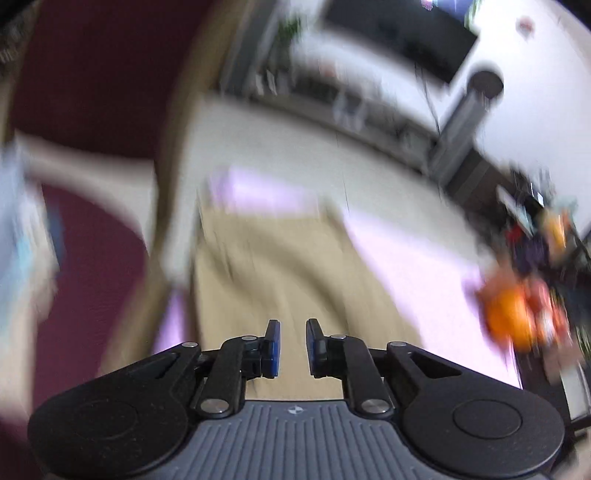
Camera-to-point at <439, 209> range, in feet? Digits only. 6.2
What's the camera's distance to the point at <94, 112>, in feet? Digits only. 0.8
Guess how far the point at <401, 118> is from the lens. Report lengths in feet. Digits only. 6.6
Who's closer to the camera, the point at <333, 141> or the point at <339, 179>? point at <339, 179>
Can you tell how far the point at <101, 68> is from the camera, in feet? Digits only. 0.7
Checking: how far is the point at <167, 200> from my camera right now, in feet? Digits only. 1.0
